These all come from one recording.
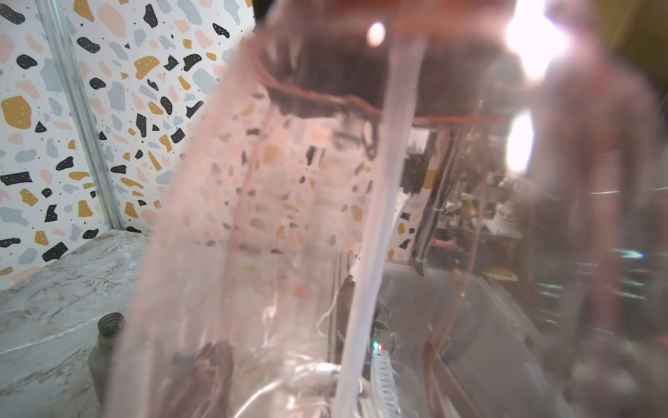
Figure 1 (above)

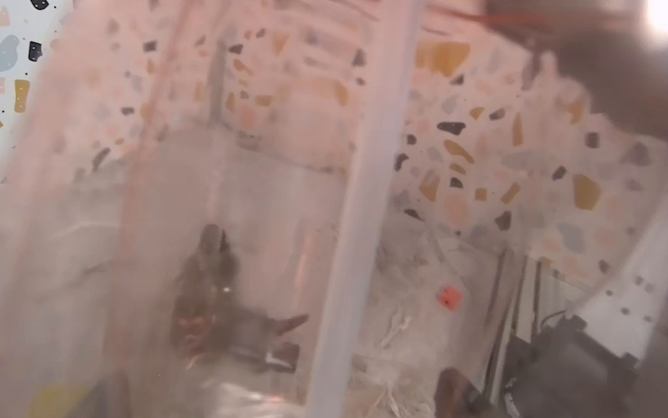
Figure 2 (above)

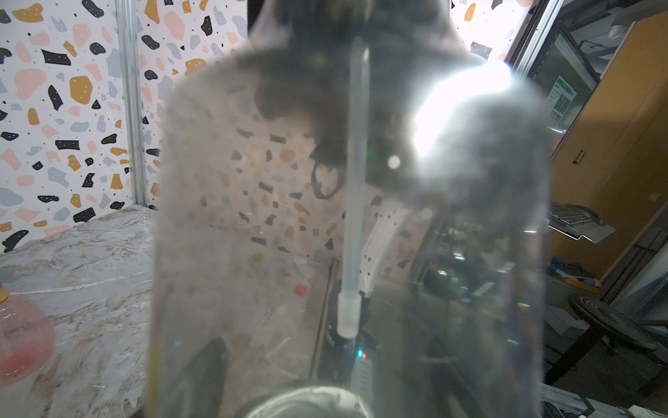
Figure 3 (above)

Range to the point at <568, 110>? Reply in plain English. The depth is 58.1cm.
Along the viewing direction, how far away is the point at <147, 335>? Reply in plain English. Estimated at 45.1cm.
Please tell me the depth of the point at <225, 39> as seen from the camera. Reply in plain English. Looks like 67.6cm.
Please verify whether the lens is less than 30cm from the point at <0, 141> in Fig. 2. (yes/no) no
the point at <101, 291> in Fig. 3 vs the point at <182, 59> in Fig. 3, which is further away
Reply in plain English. Looks like the point at <182, 59> in Fig. 3.
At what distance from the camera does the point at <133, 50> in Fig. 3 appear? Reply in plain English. Somewhere near 68.3cm.
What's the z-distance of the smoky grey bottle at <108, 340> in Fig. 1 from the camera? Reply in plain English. That's 31.1cm.
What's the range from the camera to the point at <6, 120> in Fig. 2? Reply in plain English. It's roughly 49.9cm from the lens.
